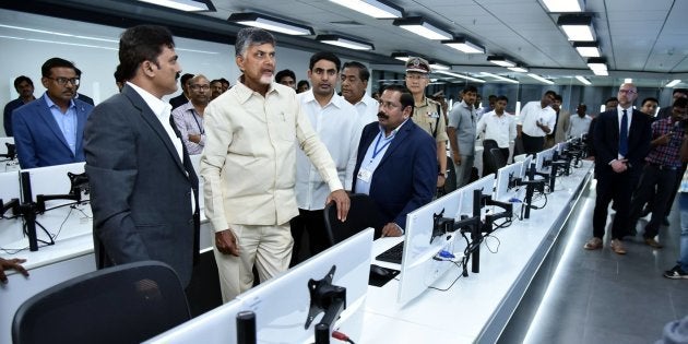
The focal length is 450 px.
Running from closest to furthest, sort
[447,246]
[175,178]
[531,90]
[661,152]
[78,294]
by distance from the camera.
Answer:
[78,294] < [175,178] < [447,246] < [661,152] < [531,90]

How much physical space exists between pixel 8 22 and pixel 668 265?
25.4 feet

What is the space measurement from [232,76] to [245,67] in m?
7.32

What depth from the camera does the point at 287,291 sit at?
78 cm

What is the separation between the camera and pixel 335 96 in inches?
104

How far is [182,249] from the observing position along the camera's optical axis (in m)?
1.54

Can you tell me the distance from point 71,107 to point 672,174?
16.6 ft

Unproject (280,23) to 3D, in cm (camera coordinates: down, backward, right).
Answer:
(-228, -687, -98)

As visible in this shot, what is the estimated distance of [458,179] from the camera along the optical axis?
5191 mm

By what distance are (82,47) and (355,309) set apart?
6.77 metres

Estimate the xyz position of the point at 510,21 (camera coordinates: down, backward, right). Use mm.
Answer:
(-2188, -6488, 2417)

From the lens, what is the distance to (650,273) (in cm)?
372

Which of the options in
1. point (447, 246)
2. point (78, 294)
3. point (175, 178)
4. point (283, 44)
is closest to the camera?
point (78, 294)

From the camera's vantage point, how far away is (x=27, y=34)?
5.78 m

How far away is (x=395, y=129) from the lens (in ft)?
7.80

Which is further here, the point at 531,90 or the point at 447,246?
the point at 531,90

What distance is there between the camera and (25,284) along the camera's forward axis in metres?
1.81

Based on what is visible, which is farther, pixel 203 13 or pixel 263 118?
pixel 203 13

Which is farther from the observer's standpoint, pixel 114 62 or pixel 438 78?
pixel 438 78

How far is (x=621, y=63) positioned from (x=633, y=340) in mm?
10389

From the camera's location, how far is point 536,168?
3551 mm

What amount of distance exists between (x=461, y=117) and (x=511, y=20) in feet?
7.62

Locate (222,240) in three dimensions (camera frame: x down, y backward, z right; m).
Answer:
(0.28, -1.79, -0.49)
